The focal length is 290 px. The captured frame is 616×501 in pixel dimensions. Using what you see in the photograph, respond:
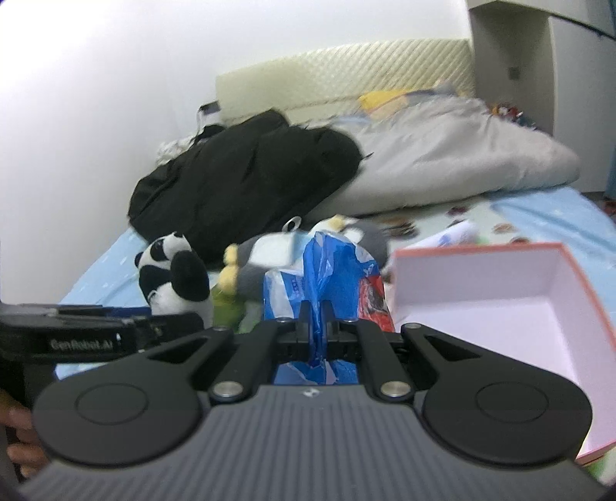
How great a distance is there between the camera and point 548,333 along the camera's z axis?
33.0 cm

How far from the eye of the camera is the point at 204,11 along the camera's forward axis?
1511 mm

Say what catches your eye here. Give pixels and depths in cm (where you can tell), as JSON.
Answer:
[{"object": "pink box", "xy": [501, 293], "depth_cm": 41.8}, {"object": "blue bag", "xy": [327, 278]}]

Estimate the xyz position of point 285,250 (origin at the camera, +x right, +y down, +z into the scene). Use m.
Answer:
(-0.050, 0.021, 0.510)

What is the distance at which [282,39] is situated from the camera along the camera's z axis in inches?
63.98

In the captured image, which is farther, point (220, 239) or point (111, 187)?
point (111, 187)

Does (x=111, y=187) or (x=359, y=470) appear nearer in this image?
(x=359, y=470)

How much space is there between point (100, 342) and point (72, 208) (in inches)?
60.25

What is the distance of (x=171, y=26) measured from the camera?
1.57 m

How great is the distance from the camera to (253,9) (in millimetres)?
1512

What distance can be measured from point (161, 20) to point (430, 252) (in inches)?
98.94

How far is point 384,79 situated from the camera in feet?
5.30

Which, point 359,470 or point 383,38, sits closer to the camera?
point 359,470

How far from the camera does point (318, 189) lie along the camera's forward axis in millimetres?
635

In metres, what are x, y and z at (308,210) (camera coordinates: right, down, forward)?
(-0.011, -0.064, 0.654)

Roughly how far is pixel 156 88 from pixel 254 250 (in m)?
1.97

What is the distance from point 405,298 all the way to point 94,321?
1.500ft

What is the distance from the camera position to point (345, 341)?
0.09 m
